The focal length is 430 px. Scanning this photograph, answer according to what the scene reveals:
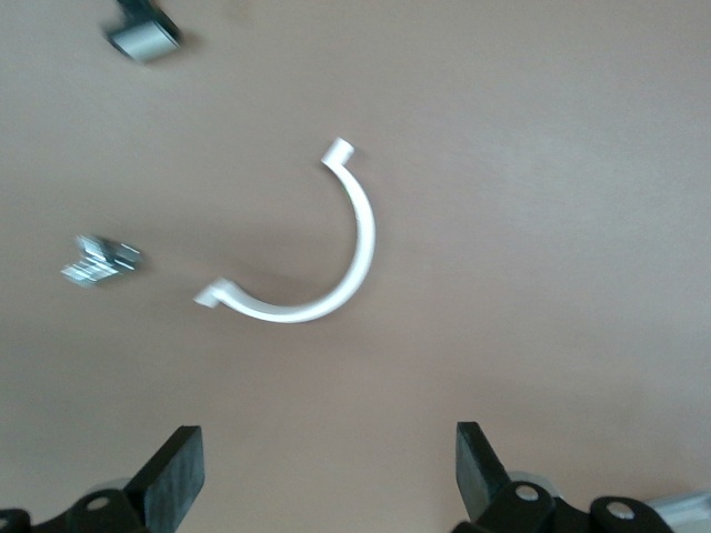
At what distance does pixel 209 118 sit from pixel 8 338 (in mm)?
301

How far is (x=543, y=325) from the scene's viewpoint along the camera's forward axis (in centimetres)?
40.2

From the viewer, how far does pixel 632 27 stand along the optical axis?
352 millimetres

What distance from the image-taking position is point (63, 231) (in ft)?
1.325

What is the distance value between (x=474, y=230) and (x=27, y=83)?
42.0 cm

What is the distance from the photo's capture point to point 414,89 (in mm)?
368

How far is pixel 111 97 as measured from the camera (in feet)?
1.245

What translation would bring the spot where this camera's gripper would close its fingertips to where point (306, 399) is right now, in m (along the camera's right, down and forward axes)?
(-0.042, 0.064, 0.261)

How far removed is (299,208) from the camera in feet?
1.283

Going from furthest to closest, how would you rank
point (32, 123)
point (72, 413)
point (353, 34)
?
point (72, 413) → point (32, 123) → point (353, 34)

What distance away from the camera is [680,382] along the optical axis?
40.6 cm

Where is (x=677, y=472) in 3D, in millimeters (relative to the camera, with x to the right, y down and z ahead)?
(316, 200, 424)

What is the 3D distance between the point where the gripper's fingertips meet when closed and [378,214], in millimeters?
253

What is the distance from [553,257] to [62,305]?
47.0cm

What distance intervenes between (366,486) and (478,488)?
360 millimetres

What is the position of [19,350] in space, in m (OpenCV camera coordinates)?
(-0.341, 0.079, 0.428)

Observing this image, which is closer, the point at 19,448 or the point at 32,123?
the point at 32,123

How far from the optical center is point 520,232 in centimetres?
38.7

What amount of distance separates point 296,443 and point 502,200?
0.310m

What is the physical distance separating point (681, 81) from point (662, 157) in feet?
0.202

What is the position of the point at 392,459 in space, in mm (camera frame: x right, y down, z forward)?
(34, 190, 434)

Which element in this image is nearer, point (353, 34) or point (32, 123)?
point (353, 34)

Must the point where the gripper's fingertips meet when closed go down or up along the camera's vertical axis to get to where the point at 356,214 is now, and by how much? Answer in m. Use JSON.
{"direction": "up", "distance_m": 0.113}

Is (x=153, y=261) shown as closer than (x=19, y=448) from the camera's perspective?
Yes

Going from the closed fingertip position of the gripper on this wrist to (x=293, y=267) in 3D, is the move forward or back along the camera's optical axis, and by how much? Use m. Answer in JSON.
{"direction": "forward", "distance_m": 0.237}

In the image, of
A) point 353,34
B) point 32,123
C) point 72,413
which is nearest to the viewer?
point 353,34

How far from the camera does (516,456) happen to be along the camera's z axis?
428 millimetres
